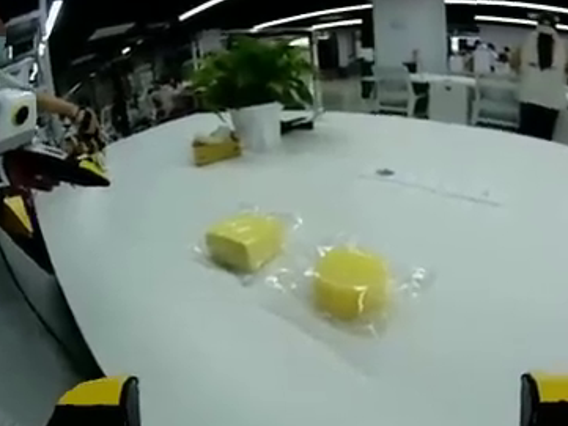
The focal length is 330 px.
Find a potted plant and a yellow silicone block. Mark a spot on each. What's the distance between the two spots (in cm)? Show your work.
Potted plant: at (250, 79), depth ≈ 78.7 cm
Yellow silicone block: at (351, 275), depth ≈ 32.1 cm
Offset in the image plane ≈ 50.1 cm
Depth offset = 78.7 - 32.1 = 46.6 cm
Distance = sqrt(offset in the image plane^2 + depth offset^2) = sqrt(50.1^2 + 46.6^2) = 68.4 cm
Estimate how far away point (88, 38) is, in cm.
381.5
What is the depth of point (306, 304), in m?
0.35
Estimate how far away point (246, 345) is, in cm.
30.1
